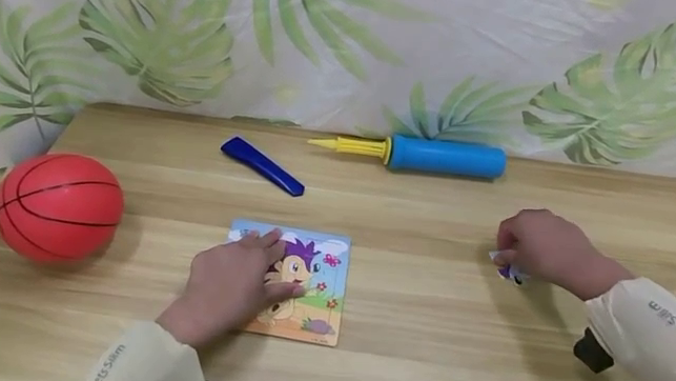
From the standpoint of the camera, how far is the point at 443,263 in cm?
63.9

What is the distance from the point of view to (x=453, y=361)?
1.813 ft

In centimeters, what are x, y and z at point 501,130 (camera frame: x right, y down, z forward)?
(23.7, -9.8, 74.7)

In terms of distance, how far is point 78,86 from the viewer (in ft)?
2.392

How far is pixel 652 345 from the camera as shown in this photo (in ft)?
1.458

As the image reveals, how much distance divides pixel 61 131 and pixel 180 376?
486 millimetres

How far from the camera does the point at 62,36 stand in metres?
0.649

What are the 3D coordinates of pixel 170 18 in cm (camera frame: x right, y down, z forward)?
(-19.7, -22.4, 57.2)

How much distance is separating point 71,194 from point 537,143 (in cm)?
62.7

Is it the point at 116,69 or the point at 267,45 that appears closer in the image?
the point at 267,45

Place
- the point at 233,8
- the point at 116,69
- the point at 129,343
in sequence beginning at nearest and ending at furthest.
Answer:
the point at 129,343
the point at 233,8
the point at 116,69

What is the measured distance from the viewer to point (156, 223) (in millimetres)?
624

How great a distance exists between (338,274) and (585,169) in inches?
17.21

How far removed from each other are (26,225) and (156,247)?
14.4 cm

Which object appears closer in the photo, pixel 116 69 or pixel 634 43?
pixel 634 43

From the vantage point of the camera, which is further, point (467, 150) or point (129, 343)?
point (467, 150)

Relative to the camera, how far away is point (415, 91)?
691 mm

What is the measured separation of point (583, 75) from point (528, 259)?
0.279 meters

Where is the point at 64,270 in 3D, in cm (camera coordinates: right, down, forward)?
(-30.7, 9.9, 57.1)

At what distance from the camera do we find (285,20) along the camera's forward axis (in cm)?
59.7

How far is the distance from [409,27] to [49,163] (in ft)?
1.436

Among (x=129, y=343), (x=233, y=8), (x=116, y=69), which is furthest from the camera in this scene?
(x=116, y=69)

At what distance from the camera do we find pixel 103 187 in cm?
54.5
